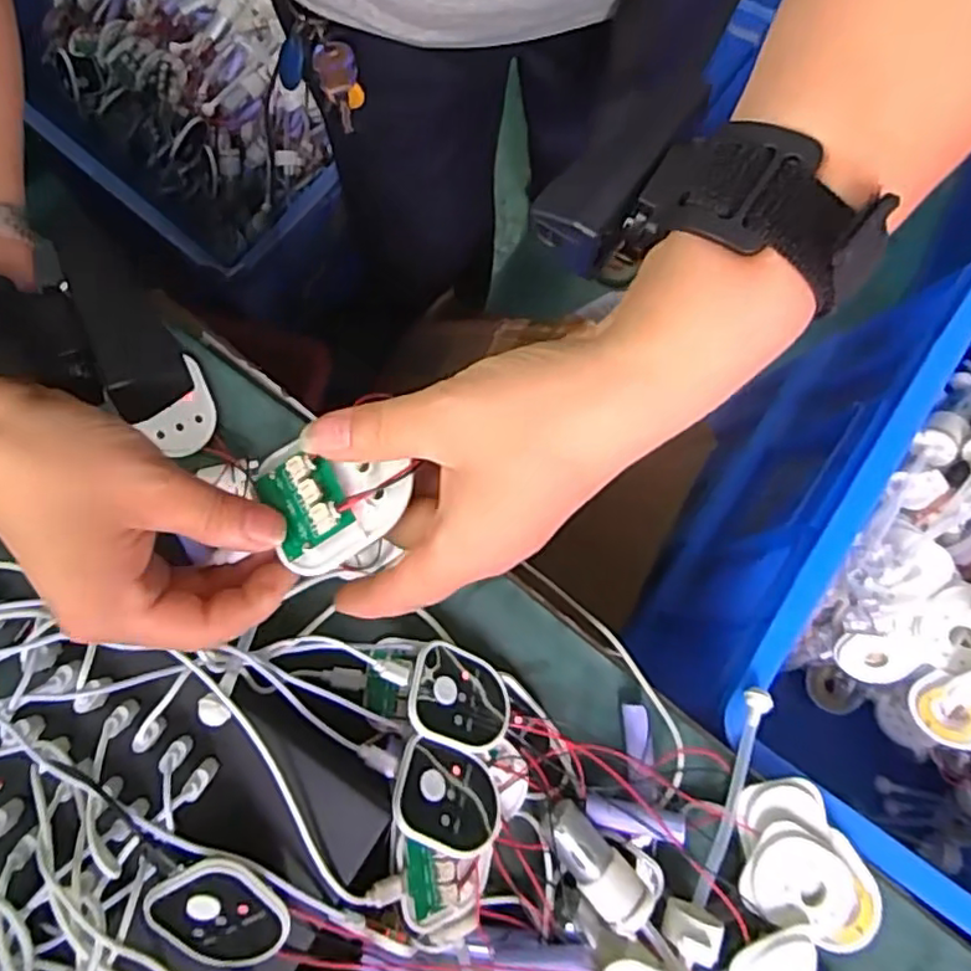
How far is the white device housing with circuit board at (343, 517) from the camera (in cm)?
25.6
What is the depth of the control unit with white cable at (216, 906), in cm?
29.8
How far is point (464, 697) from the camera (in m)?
0.377
